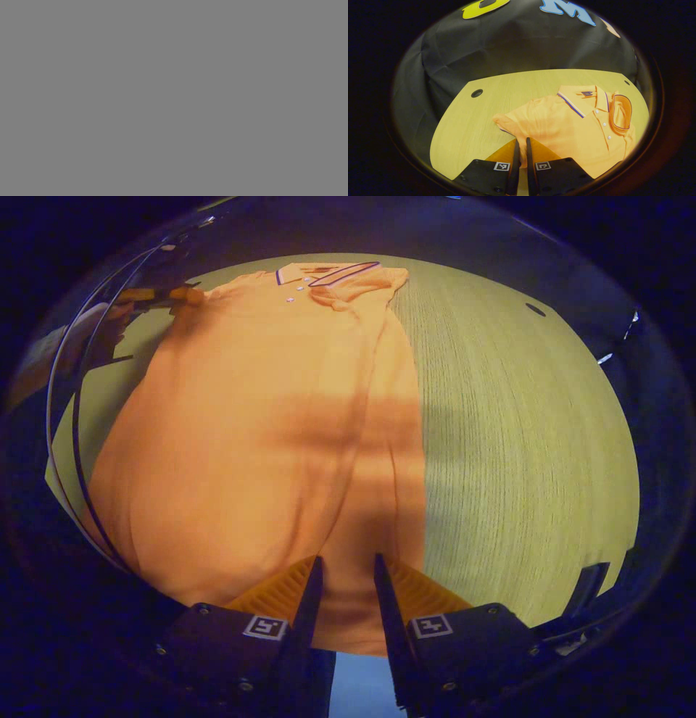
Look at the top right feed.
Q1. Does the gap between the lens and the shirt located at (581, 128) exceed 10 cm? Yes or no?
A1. Yes.

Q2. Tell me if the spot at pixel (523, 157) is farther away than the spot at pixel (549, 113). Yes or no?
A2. No.

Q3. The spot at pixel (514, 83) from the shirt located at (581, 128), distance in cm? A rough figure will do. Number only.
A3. 29

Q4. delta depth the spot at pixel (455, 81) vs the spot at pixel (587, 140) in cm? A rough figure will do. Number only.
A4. 31

